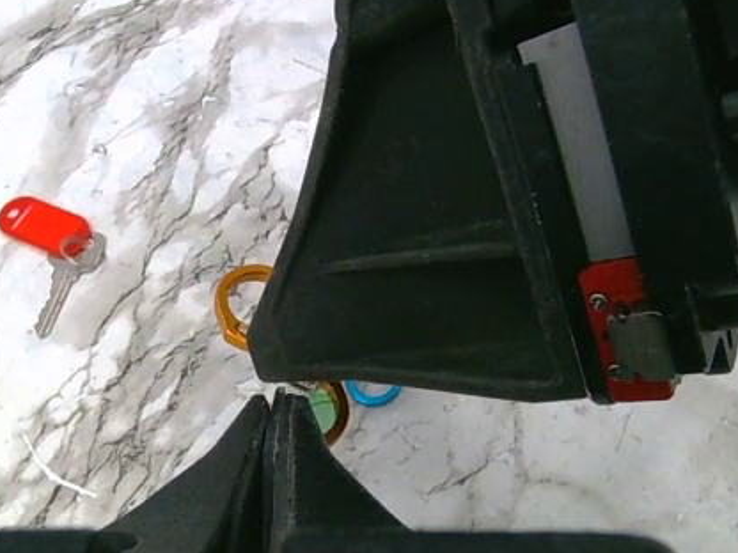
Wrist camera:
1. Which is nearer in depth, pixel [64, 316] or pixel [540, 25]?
Pixel [540, 25]
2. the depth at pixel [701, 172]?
76 mm
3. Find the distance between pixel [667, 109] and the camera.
76 mm
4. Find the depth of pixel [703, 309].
84 mm
